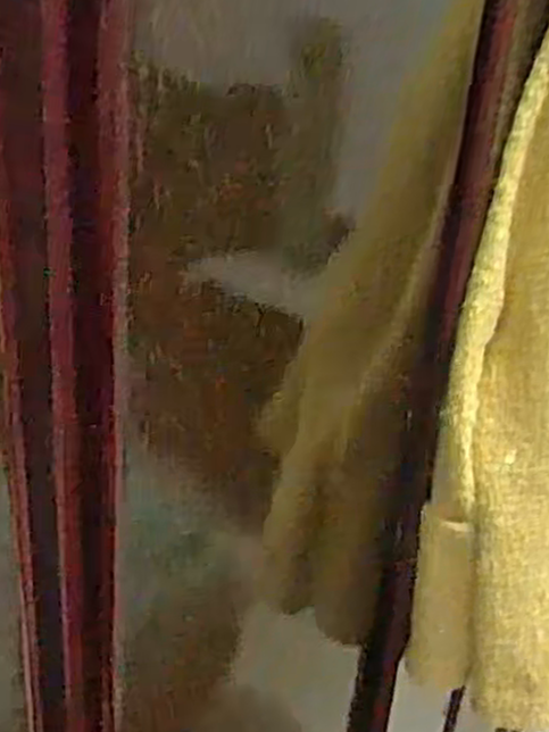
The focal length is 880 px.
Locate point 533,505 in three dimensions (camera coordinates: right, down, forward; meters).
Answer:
(0.225, 0.121, 0.747)

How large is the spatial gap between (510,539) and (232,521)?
1.149 feet

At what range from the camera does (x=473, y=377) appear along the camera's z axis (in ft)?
2.424

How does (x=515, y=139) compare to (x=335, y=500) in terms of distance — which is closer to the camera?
(x=515, y=139)

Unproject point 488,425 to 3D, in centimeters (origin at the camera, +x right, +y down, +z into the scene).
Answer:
(18.4, 5.2, 75.0)

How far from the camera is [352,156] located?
0.804m

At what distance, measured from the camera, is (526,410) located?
2.423 feet

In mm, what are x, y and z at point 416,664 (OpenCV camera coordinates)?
(147, 309, 882)

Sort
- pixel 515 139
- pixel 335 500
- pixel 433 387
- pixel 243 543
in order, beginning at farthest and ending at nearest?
pixel 243 543
pixel 335 500
pixel 433 387
pixel 515 139

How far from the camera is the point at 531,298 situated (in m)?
0.725

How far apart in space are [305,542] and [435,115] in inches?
17.86

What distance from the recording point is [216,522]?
3.303 feet

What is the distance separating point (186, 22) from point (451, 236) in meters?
0.337

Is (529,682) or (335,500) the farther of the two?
(335,500)

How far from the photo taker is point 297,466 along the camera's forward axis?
923 mm

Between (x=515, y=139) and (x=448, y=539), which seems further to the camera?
(x=448, y=539)

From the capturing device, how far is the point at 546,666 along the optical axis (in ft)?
2.607

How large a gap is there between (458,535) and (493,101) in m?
0.366

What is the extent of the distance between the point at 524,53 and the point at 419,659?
56.9cm

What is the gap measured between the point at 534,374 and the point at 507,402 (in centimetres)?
3.3

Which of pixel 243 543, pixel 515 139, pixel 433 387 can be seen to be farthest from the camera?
pixel 243 543

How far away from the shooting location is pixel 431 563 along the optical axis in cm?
82.5

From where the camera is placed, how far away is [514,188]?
2.316 ft
